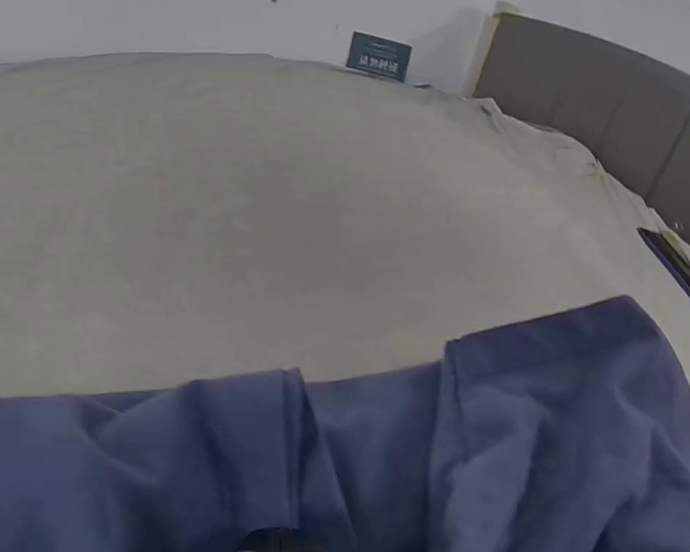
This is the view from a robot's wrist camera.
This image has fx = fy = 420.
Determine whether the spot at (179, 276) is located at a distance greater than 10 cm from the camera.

Yes

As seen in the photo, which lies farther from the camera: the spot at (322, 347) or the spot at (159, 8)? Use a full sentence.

In this photo, of the spot at (322, 347) and the spot at (159, 8), the more distant one is the spot at (159, 8).

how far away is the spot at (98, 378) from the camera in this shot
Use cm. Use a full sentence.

The camera is separated from the spot at (98, 378) by 13.7 cm.

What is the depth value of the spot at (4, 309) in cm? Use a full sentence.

Measured from the camera, the spot at (4, 309) is 14.4 cm away.

